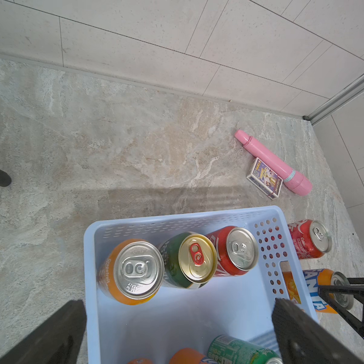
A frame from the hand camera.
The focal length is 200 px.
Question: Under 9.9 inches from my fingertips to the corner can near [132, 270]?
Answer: yes

